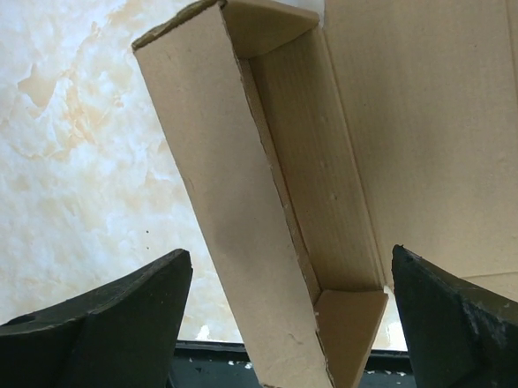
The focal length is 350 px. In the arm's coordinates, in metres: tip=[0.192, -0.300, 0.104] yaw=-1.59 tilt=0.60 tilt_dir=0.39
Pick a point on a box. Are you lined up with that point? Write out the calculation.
Box: pixel (402, 123)
Spot straight below the gripper: (289, 256)
Offset right in the image ~ 0.044 m
Offset up in the image ~ 0.050 m
Image right, in the arm's axes = (cos(yaw), sin(yaw)) = (cos(-1.59), sin(-1.59)) = (-0.019, -1.000)
Image up, in the arm's axes = (-sin(yaw), cos(yaw)) = (1.000, -0.019)
Move = offset right * image right + offset up * image up = 0.044 * (-0.019, -1.000) + 0.050 * (1.000, -0.019) = (0.049, -0.045) m
Target = tip + move = (0.192, -0.300) + (0.049, -0.045) = (0.241, -0.345) m
Distance to move = sqrt(0.049**2 + (-0.045)**2) = 0.067 m
Lined up (within 0.02 m)? 0.067 >= 0.02, so no
